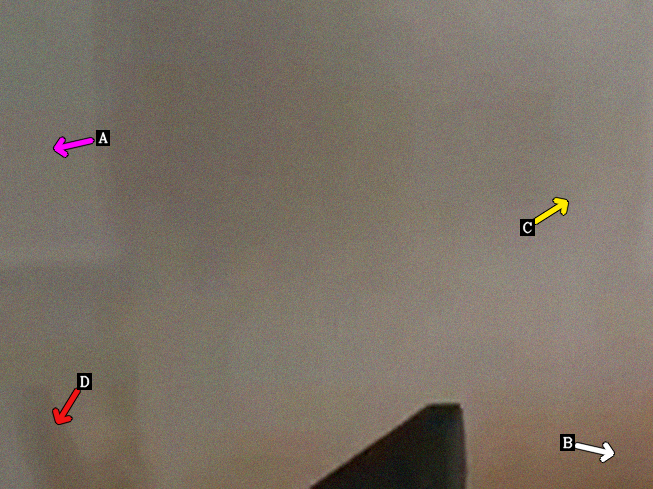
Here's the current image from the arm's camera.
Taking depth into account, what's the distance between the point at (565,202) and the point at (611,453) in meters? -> 0.05m
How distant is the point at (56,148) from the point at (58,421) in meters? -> 0.05m
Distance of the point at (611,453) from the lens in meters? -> 0.19m
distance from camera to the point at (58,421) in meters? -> 0.18m
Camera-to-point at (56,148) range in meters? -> 0.17m
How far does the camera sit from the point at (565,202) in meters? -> 0.17m
